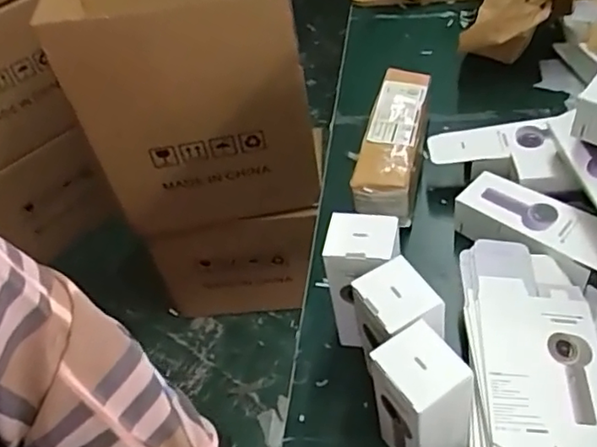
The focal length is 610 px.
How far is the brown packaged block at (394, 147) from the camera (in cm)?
86.6
